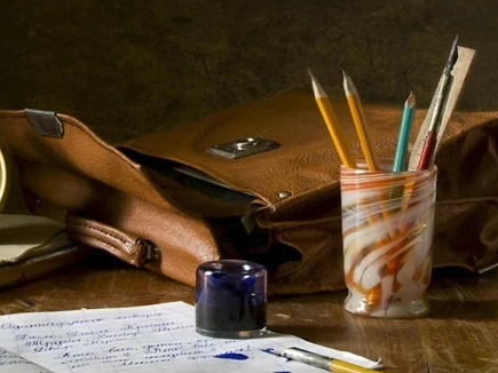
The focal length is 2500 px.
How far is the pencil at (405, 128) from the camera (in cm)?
175.8
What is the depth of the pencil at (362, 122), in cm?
175.7
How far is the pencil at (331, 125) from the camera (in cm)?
177.1
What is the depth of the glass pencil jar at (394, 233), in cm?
176.3
